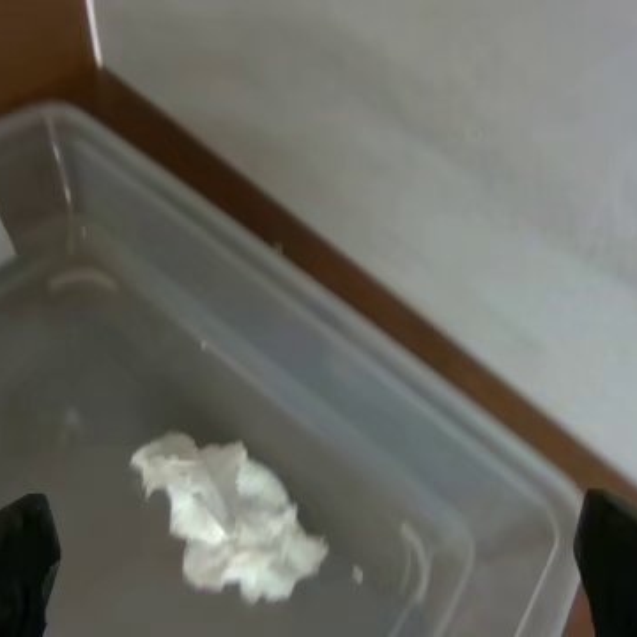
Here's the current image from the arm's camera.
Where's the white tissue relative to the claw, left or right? Left
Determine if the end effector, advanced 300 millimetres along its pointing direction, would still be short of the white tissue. No
